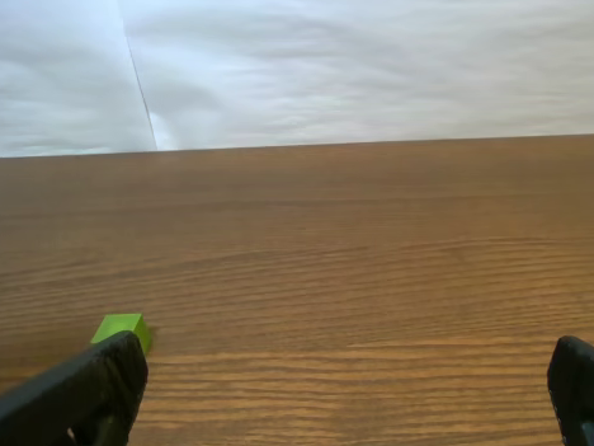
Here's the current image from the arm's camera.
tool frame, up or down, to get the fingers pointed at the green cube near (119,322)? Shift down.
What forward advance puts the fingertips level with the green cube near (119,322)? 0.159m more.
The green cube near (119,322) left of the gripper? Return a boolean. True
